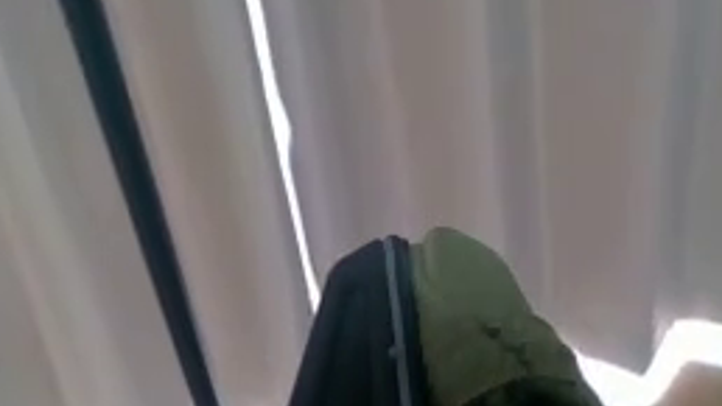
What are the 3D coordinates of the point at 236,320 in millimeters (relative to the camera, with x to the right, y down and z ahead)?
(-143, 133, 1014)

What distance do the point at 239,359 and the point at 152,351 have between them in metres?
0.104

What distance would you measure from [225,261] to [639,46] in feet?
1.537

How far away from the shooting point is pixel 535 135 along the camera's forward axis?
0.955m

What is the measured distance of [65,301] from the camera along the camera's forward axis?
36.62 inches

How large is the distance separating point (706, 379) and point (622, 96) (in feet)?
1.414

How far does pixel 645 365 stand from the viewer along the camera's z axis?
1.123m

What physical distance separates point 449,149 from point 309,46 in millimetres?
183

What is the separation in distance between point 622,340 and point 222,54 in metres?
0.602

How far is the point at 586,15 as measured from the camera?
2.901 ft

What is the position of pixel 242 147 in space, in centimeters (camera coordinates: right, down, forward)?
(-11.6, -5.2, 87.8)

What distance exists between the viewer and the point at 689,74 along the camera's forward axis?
939 millimetres

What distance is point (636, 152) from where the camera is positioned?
954mm

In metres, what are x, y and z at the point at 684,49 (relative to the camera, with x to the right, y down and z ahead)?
(0.313, -0.148, 0.910)

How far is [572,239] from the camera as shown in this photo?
1032mm

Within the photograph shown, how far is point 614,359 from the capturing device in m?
1.123

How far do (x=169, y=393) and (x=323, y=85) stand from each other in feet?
1.371

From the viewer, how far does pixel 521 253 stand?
101.5 cm
